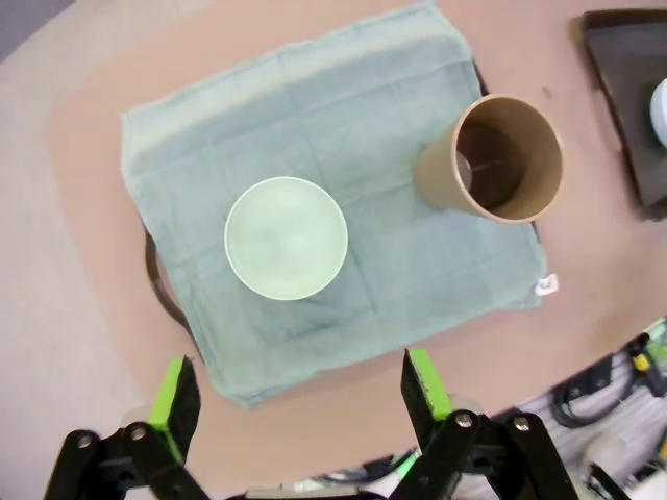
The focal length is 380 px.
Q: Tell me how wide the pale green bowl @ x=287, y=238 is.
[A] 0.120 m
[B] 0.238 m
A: A
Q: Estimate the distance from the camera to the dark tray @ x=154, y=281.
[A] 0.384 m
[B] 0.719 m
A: A
